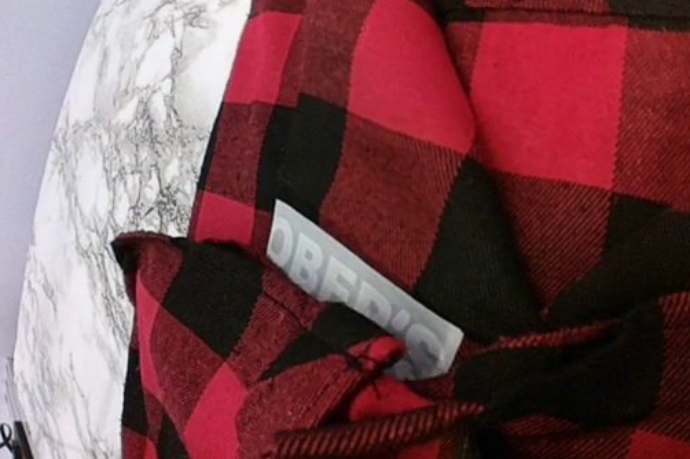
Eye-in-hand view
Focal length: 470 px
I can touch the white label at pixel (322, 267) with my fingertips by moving 2 centimeters to the left, 2 centimeters up and 5 centimeters forward.
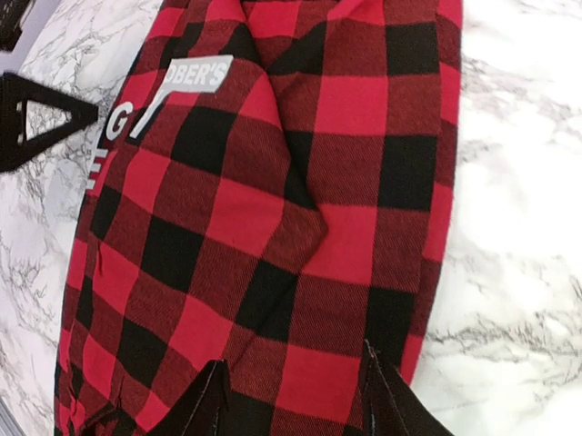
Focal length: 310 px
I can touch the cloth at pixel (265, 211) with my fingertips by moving 1 centimeter to the left, 2 centimeters up and 9 centimeters forward.
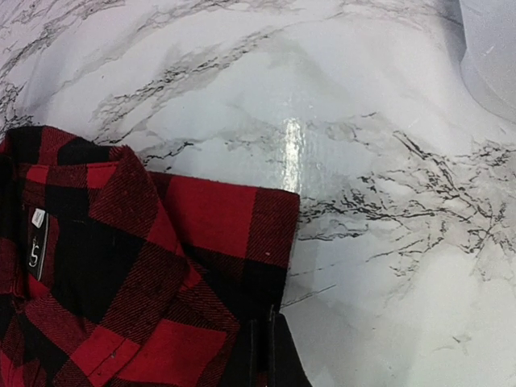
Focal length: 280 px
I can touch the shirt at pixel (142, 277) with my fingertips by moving 4 centimeters to the left, 2 centimeters up and 1 centimeter forward.
